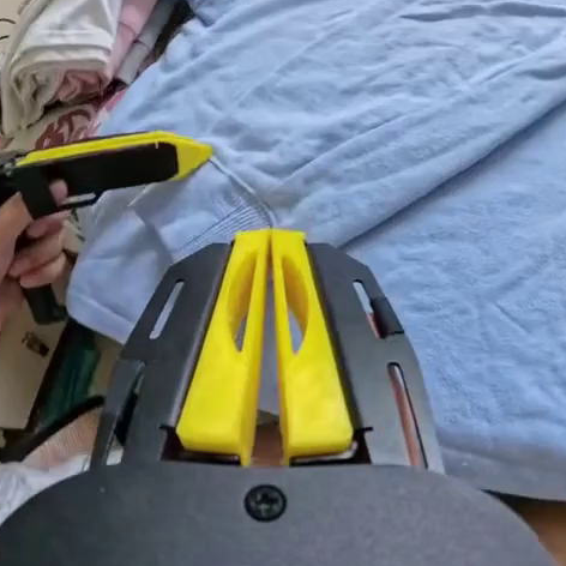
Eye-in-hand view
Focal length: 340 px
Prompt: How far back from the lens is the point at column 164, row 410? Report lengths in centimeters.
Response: roughly 6.5 centimeters

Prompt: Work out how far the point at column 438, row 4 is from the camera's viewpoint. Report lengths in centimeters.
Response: roughly 22.6 centimeters

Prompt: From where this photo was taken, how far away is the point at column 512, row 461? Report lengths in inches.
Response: roughly 5.3 inches

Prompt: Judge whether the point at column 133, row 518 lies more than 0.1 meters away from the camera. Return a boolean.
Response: false

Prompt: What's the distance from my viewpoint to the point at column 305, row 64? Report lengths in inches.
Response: roughly 10.0 inches

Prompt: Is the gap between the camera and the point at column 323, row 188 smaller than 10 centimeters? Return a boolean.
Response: false

